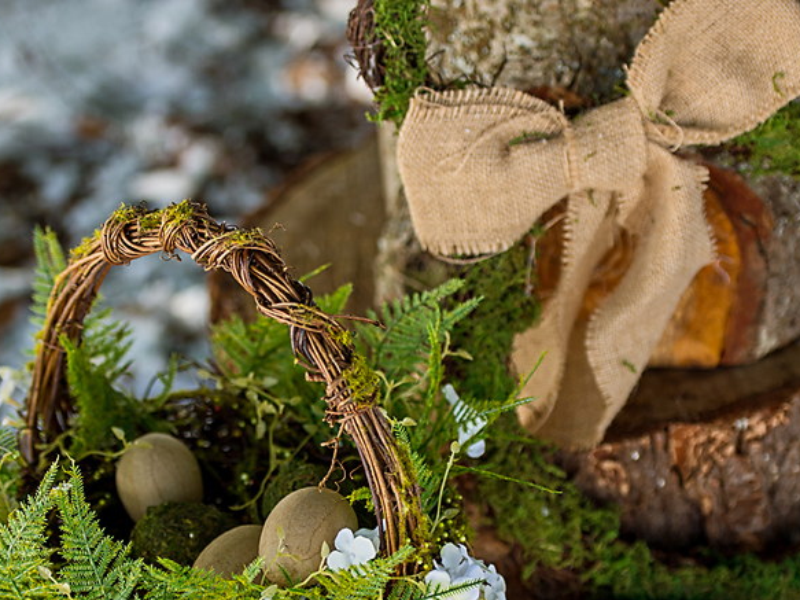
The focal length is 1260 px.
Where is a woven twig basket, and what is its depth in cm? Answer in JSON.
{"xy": [383, 470], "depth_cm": 55.3}
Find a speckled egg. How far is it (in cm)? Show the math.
Position in the image: (157, 474)
Edges: (115, 483), (196, 464)
Span in pixels = sqrt((196 - 115)^2 + (483 - 464)^2) = 83 px
Actual span: about 4.4 cm
Depth = focal length * actual span / span in pixels = 1260 * 4.4 / 83 = 66.8 cm
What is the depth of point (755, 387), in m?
0.756
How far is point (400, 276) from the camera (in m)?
0.751
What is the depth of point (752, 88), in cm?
64.2
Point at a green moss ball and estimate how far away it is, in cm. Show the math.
Position in the image: (177, 532)
Edges: (131, 543), (232, 518)
Span in pixels = sqrt((232 - 131)^2 + (543 - 518)^2) = 104 px
Actual span: about 5.3 cm
Depth = focal length * actual span / span in pixels = 1260 * 5.3 / 104 = 64.2 cm
